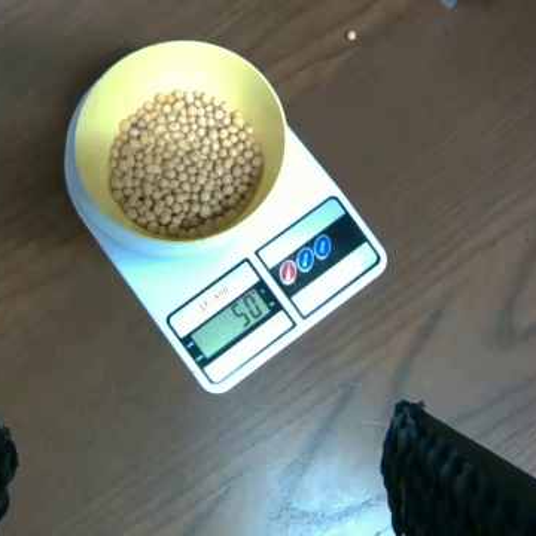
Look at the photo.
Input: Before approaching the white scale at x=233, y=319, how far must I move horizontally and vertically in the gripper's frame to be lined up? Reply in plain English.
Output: In gripper coordinates, pointing the fingers straight at the white scale at x=233, y=319 calls for a shift of 23 millimeters right and 97 millimeters down.
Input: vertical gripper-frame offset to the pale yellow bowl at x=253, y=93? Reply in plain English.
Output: For the arm to point straight at the pale yellow bowl at x=253, y=93, its up/down shift in the gripper's own frame is 40 millimeters up.
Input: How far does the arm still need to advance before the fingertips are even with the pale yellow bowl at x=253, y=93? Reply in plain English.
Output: Looking down the gripper's axis, the fingertips are behind the pale yellow bowl at x=253, y=93 by 232 millimeters.
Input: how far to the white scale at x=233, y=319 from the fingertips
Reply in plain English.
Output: The straight-line distance between the gripper tips and the white scale at x=233, y=319 is 222 millimeters.
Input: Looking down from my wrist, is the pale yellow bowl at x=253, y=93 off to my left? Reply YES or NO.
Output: NO
